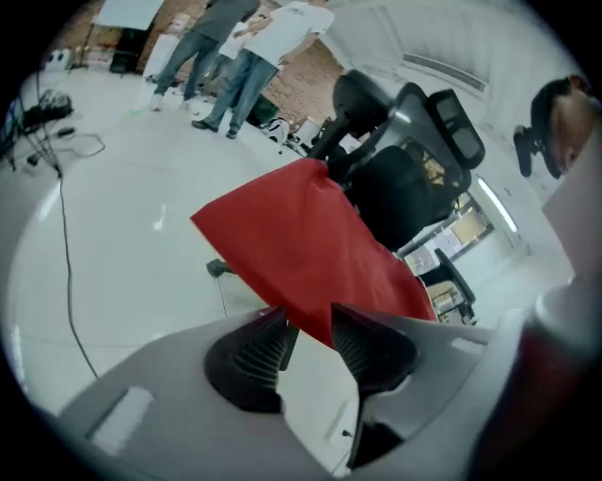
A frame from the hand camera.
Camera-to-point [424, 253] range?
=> 3.0m
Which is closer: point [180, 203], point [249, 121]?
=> point [180, 203]
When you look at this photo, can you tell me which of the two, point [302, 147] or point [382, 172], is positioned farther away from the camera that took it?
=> point [302, 147]
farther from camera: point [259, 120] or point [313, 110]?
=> point [313, 110]
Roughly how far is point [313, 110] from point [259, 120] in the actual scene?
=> 2.0m
